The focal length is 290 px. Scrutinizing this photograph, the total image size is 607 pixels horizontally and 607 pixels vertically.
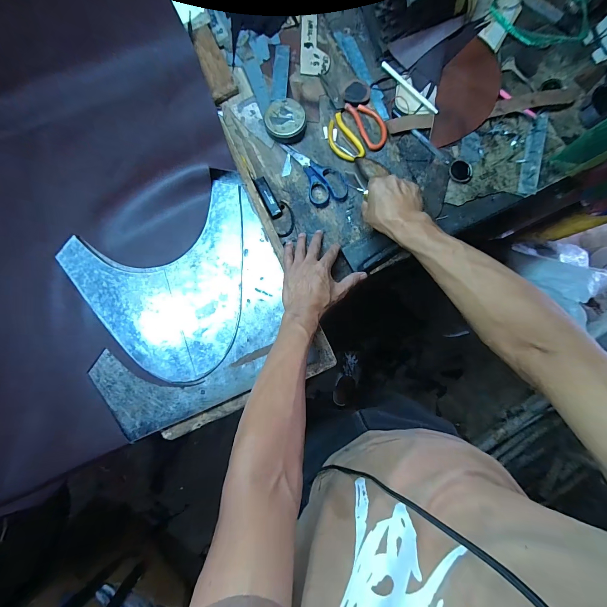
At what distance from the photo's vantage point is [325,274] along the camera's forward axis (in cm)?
45.2

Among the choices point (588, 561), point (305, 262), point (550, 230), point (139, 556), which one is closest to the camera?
point (588, 561)

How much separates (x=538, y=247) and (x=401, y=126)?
0.612 m

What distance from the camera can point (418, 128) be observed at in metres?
0.551

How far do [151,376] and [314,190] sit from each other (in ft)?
1.427

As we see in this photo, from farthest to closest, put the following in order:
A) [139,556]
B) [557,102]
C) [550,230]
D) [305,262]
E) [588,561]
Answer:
[139,556], [550,230], [557,102], [305,262], [588,561]

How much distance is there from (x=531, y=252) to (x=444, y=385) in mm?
760

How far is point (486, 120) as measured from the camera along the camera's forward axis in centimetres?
54.7

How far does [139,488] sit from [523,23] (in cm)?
192.3

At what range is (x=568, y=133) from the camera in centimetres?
54.7

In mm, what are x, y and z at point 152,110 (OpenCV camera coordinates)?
(-276, -353, 529)

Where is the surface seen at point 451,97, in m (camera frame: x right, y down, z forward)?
(0.284, -0.394, 0.553)

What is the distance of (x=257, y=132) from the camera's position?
55.4 cm

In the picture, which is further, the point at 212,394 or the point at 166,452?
the point at 166,452

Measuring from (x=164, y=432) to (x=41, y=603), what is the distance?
118.1 centimetres

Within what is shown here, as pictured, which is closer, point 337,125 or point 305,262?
point 305,262

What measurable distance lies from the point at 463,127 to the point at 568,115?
19.8 centimetres

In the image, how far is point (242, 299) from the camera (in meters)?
0.492

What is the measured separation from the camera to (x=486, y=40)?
550mm

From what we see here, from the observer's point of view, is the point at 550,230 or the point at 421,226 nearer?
the point at 421,226

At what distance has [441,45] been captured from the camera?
1.804ft

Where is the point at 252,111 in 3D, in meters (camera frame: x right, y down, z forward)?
(-0.097, -0.371, 0.558)

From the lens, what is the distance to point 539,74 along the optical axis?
0.555 meters
